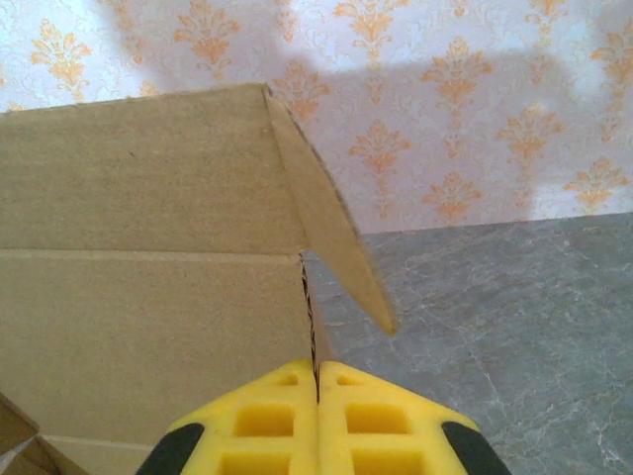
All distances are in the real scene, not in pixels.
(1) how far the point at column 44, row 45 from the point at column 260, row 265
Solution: 39.2 cm
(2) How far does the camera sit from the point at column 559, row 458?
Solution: 21.6 cm
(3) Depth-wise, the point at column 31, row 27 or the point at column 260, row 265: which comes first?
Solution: The point at column 260, row 265
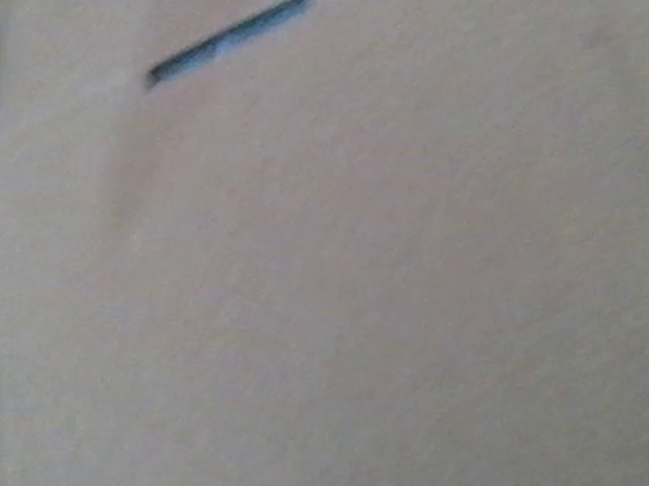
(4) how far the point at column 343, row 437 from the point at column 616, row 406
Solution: 4.3 cm
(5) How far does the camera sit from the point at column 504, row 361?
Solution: 11.4 cm
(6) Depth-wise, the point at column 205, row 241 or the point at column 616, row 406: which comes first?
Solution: The point at column 616, row 406
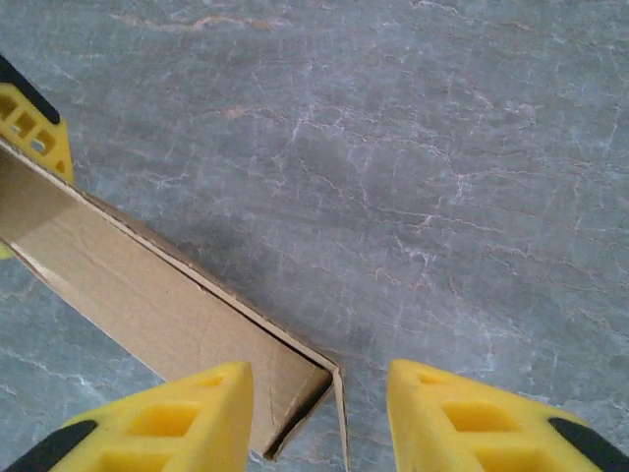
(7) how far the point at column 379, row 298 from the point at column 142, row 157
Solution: 24.3 cm
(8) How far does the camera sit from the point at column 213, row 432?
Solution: 6.3 cm
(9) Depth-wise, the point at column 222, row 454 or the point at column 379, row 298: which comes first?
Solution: The point at column 222, row 454
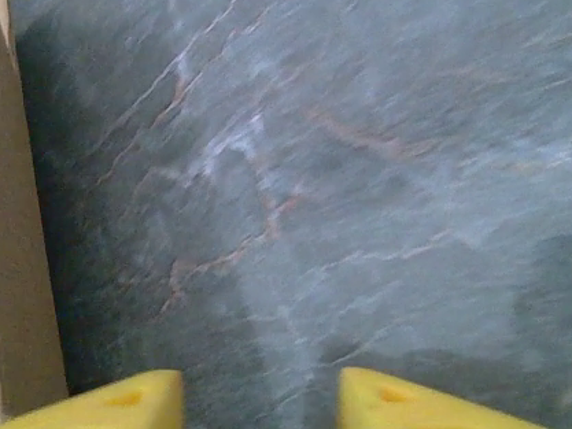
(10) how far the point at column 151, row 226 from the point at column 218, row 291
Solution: 2.8 cm
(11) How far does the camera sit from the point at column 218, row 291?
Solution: 13.1 cm
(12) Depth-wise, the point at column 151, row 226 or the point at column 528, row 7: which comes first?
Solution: The point at column 528, row 7
